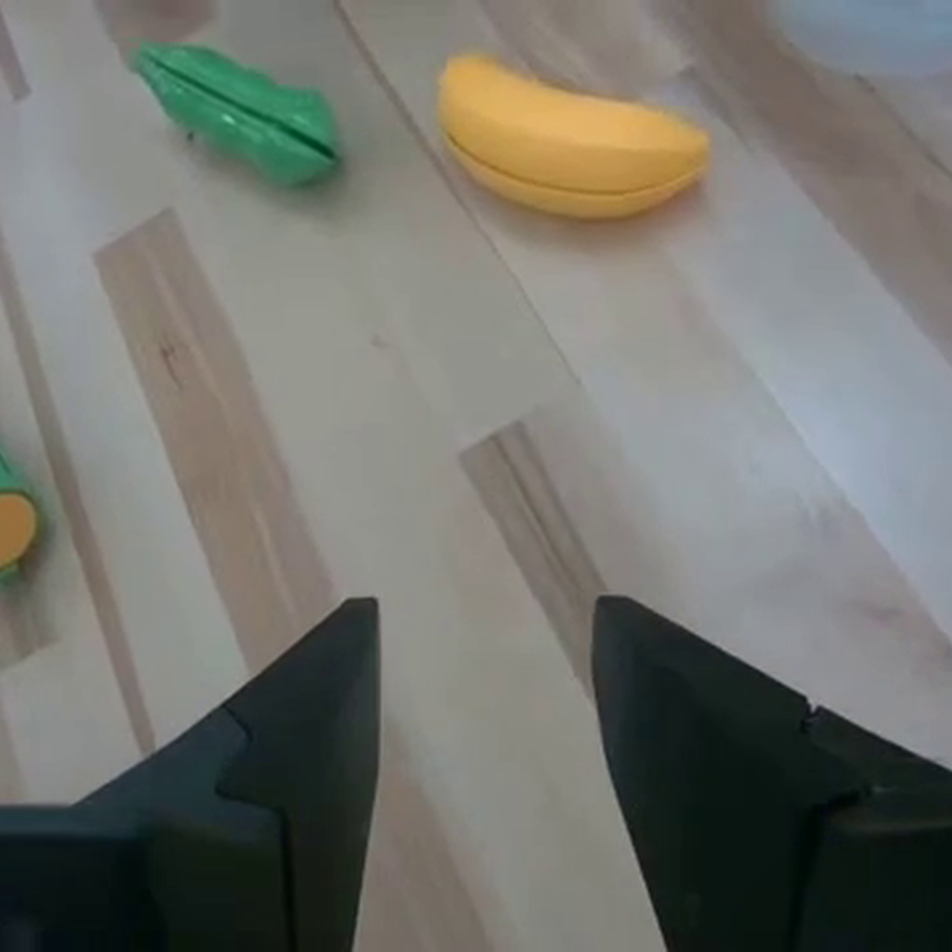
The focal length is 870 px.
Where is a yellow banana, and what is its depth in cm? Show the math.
Pixel: (591, 157)
Endpoints: (439, 111), (687, 186)
Span in the image = √((687 - 439)² + (186 - 111)²) = 259 px
True span ≈ 8.3 cm
Distance from the camera = focal length × true span / span in the image = 870 × 8.3 / 259 = 27.9 cm
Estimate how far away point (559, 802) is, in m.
0.236
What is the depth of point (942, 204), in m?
0.250
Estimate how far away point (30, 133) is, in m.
0.372
